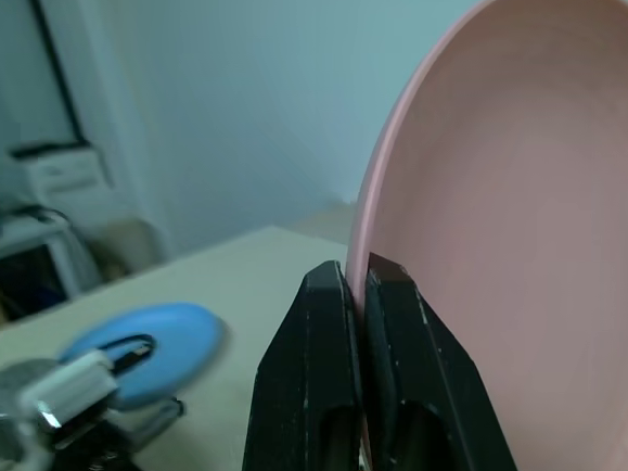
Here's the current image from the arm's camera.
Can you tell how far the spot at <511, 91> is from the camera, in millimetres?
133mm from the camera.
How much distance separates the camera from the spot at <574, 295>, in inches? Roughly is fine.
Close to 6in.
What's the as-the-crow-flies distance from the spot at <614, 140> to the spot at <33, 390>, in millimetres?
About 319mm.
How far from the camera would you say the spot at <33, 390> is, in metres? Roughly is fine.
It's 0.25m away.
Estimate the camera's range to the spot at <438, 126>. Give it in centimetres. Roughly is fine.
Estimated at 11cm.
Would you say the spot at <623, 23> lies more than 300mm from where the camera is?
No.
